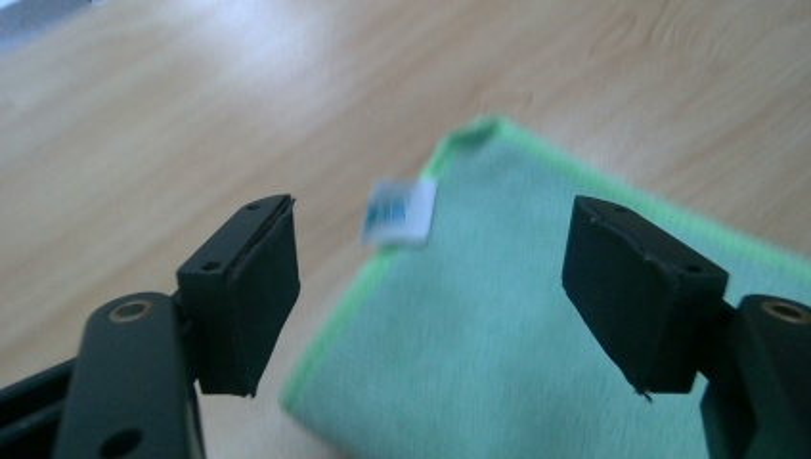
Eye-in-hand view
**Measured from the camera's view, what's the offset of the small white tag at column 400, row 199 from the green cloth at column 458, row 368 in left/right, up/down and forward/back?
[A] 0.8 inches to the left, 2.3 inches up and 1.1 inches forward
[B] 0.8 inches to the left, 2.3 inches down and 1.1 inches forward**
A

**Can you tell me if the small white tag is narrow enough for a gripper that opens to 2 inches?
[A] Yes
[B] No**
A

